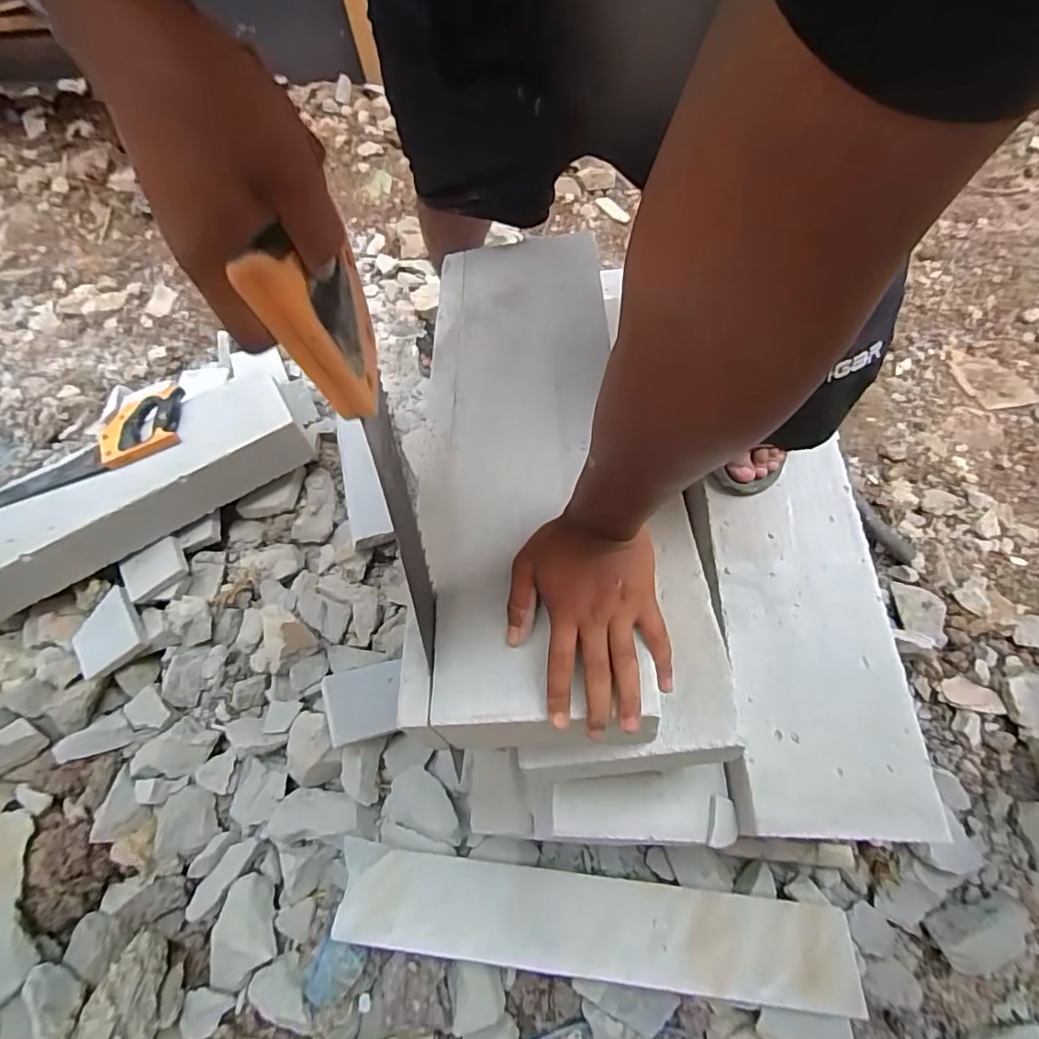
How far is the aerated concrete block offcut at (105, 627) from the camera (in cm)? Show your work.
Edge pixels: (74, 653), (138, 614)
Actual size ≈ 12.2 cm
Size in pixels = √((138 - 74)² + (653 - 614)²) = 75 px
Focal length ≈ 560 px
Depth = focal length · actual size / size in pixels = 560 · 12.2 / 75 = 91.1 cm
